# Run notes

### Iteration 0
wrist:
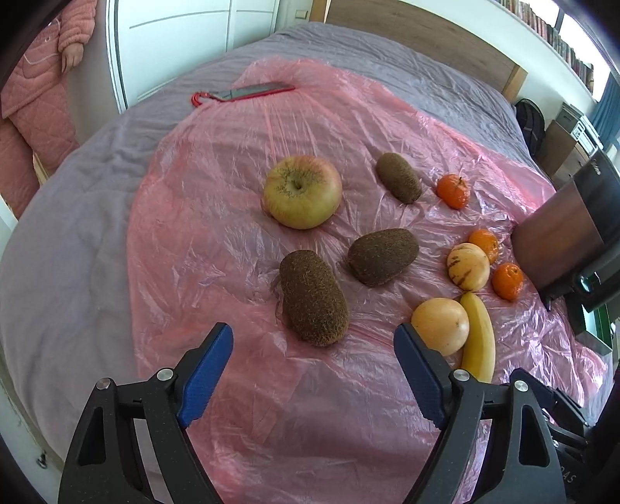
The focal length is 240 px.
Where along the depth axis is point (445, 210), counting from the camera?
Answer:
Around 24.7 centimetres.

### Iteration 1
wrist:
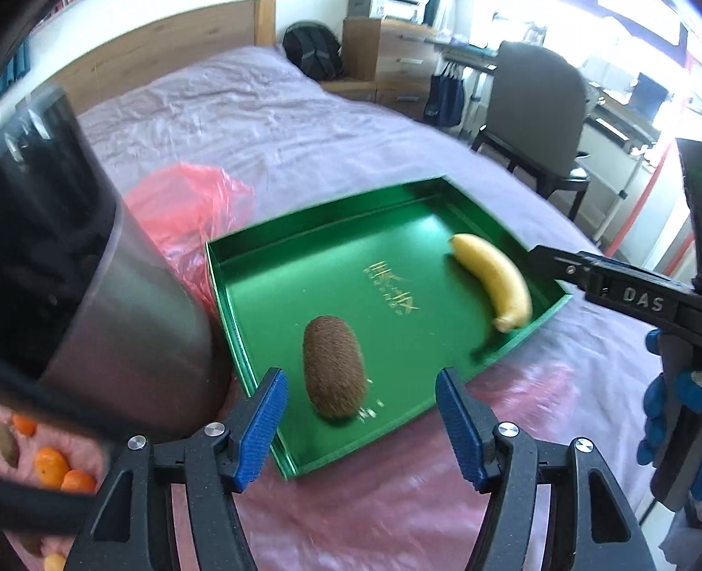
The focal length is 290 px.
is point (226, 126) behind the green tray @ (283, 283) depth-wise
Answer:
Yes
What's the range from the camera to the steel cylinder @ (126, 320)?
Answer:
That's 10.1 centimetres.

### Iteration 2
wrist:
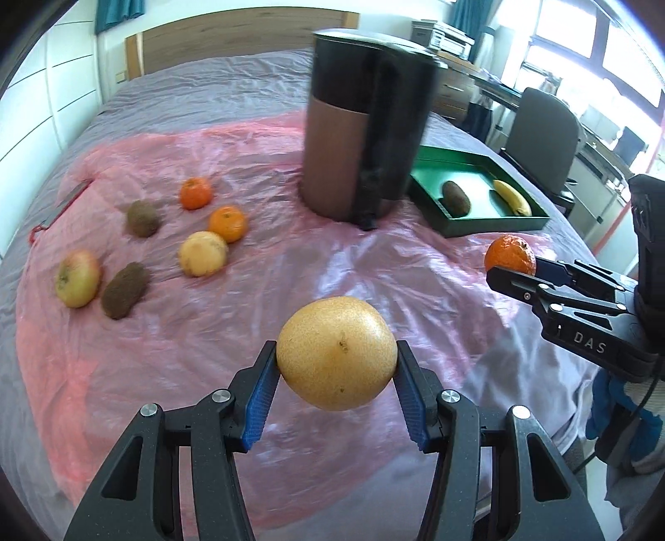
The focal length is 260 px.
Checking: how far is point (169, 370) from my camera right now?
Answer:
About 17.9 centimetres from the camera.

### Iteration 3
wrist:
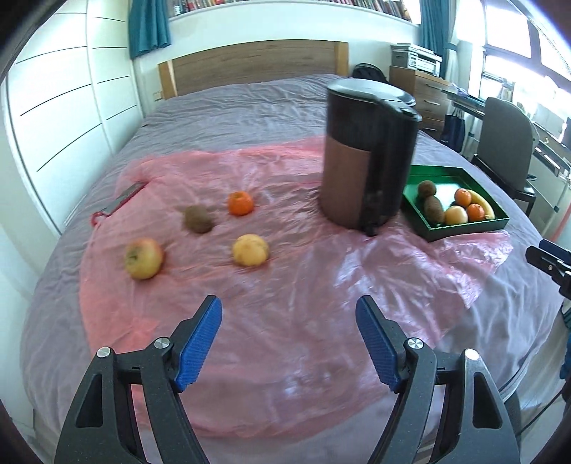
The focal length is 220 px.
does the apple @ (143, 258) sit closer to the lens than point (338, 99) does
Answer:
No
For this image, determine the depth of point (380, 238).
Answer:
Depth: 32.9 centimetres.
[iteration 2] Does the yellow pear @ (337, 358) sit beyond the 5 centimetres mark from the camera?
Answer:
Yes
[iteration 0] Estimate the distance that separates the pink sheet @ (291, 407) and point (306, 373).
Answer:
Close to 2.4 centimetres.

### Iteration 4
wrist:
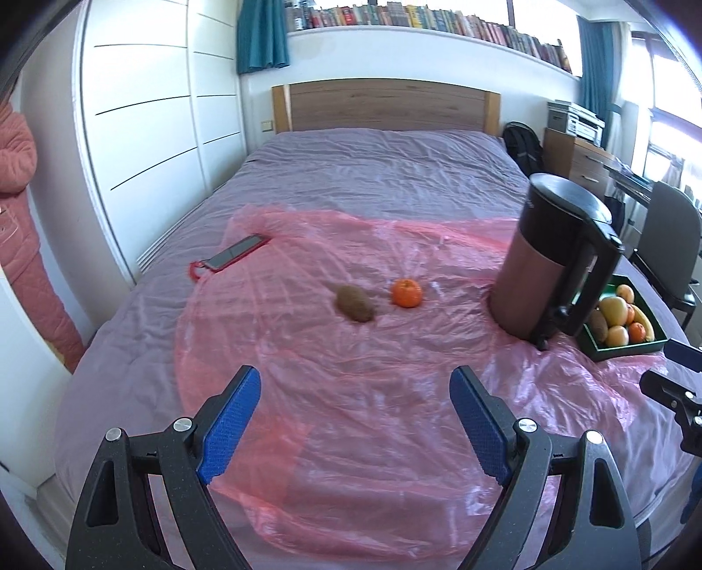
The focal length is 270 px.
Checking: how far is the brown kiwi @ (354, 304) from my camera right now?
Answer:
Depth: 39.9 centimetres.
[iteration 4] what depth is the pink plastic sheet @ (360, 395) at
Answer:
About 30.3 centimetres.
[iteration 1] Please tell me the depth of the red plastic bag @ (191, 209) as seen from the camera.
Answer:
It's about 28.1 centimetres away.
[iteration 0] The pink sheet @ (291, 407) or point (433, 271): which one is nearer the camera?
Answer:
Should be the pink sheet @ (291, 407).
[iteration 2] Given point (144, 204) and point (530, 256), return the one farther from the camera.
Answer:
That's point (144, 204).
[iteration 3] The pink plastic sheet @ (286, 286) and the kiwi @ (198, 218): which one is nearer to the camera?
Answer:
The pink plastic sheet, I think.
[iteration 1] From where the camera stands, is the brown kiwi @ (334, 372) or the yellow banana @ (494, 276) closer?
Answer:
The brown kiwi, I think.
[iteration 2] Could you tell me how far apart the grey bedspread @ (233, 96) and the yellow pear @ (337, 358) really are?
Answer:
roughly 91.0 centimetres
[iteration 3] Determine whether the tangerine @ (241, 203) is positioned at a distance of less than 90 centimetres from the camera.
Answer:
Yes
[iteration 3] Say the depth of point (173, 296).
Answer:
Looks like 27.7 centimetres.
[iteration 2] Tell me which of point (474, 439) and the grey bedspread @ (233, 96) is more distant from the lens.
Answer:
The farther one is the grey bedspread @ (233, 96).
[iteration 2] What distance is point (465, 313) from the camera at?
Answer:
Its depth is about 23.3 centimetres.
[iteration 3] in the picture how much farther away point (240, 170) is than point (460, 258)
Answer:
The gap is 21.3 centimetres.
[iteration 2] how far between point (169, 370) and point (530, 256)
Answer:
Around 30.9 centimetres, point to point.
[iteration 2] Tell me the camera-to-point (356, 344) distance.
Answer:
9.3 centimetres.
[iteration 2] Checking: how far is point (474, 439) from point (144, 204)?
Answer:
My estimate is 39.6 centimetres.
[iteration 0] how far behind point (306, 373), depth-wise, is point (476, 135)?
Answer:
32.8 centimetres behind.
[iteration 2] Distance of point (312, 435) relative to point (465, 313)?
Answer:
Just about 18.4 centimetres.
